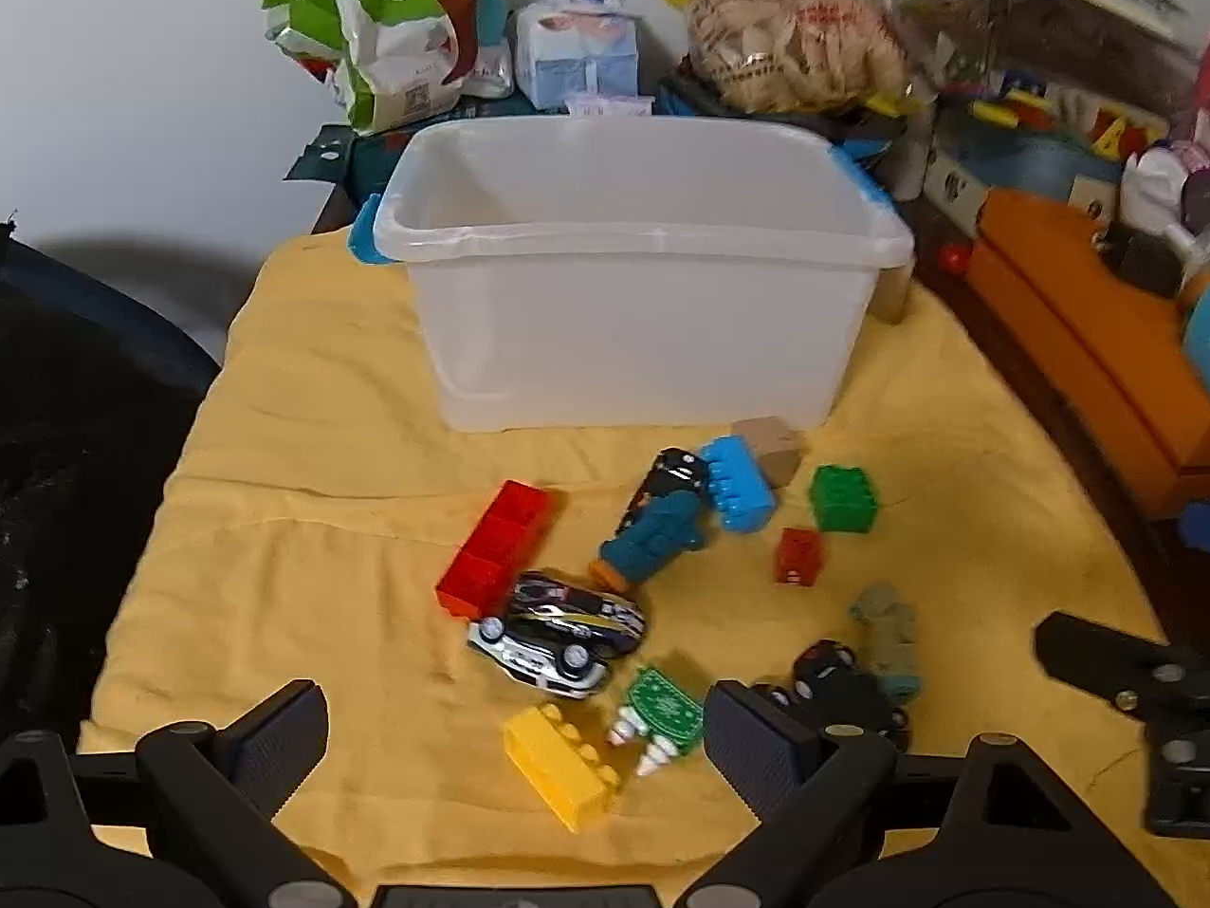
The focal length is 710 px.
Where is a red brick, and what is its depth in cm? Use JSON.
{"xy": [500, 544], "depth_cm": 34.4}
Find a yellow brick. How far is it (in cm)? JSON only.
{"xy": [561, 765], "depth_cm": 26.5}
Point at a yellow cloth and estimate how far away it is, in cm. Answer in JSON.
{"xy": [322, 521], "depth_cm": 38.3}
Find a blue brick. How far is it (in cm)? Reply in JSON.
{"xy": [741, 482], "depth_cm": 35.9}
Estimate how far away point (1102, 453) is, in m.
0.402
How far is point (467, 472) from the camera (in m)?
0.405
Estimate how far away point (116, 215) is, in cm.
80.3
